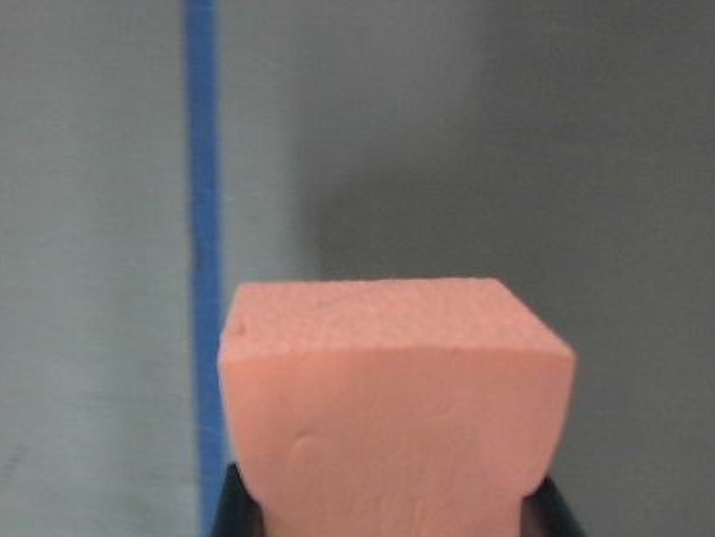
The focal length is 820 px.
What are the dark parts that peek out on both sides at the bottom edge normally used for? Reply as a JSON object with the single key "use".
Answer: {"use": "gripping and holding objects"}
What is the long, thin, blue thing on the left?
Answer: It is a straight stripe running along the flat surface.
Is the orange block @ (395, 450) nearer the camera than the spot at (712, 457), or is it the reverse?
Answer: orange block @ (395, 450)
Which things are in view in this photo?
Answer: A salmon-orange block, the dark tips of a gripper, and a grey surface with a blue stripe on it.
